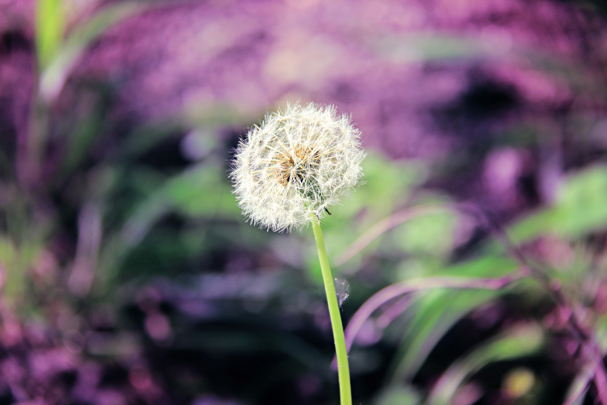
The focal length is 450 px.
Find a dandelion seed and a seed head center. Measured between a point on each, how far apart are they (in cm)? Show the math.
Dandelion seed: at (296, 166), depth ≈ 14.2 cm
Seed head center: at (297, 166), depth ≈ 14.2 cm
Offset in the image plane ≈ 0.0 cm
Depth offset = 14.2 - 14.2 = 0.0 cm
Distance = sqrt(offset in the image plane^2 + depth offset^2) = sqrt(0.0^2 + 0.0^2) = 0.0 cm
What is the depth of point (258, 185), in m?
0.155
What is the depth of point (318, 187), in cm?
13.9
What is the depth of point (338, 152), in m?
0.147
